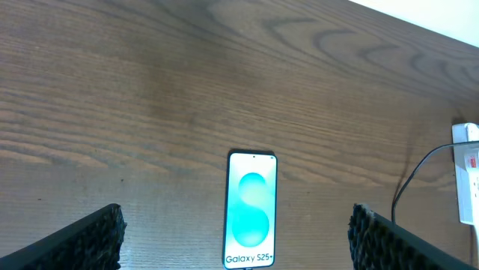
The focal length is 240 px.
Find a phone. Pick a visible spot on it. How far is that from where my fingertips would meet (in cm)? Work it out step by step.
Where the fingertips would meet: at (239, 221), depth ≈ 9.5 cm
Phone: at (251, 171), depth ≈ 34.9 cm
Forward = object depth − fingertip depth = 34.9 − 9.5 = 25.4 cm
Right of the fingertips ≈ 1.5 cm
Down from the fingertips ≈ 1.8 cm
Total distance = √(forward² + right² + down²) = √(25.4² + 1.5² + 1.8²) = 25.5 cm
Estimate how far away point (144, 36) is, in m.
0.33
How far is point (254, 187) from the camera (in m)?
0.35
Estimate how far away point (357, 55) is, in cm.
45.6
